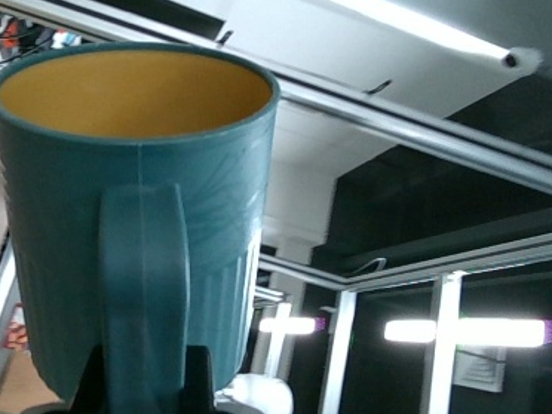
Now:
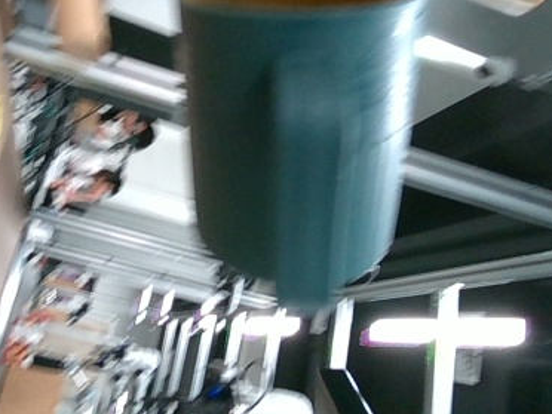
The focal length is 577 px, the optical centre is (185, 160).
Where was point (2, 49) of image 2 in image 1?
out of view
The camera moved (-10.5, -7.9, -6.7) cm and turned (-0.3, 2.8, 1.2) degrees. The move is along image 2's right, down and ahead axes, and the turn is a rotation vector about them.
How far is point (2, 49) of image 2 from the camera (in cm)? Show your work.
Match in image 1: out of view, so can't triangulate
Estimated depth ~ 77.2 cm
